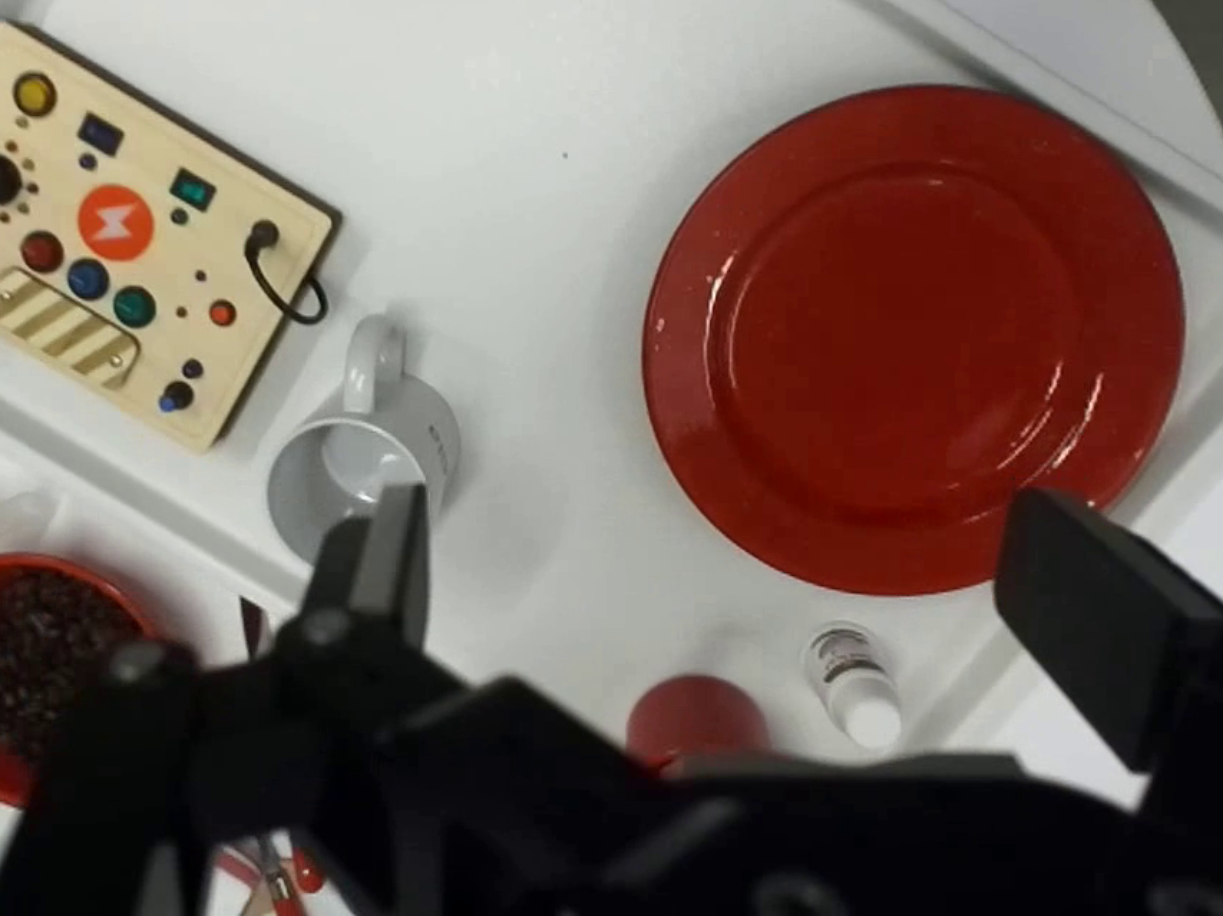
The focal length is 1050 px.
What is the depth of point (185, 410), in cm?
57.2
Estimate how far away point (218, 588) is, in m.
0.630
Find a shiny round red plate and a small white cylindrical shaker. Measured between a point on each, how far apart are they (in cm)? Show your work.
Shiny round red plate: pixel (905, 341), depth: about 54.4 cm
Small white cylindrical shaker: pixel (853, 687), depth: about 53.8 cm
Difference in the image plane: about 18.0 cm
Depth difference = 54.4 - 53.8 = 0.6 cm
Total distance = sqrt(difference in the image plane^2 + depth difference^2) = sqrt(18.0^2 + 0.6^2) = 18.0 cm
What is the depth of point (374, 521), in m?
0.146
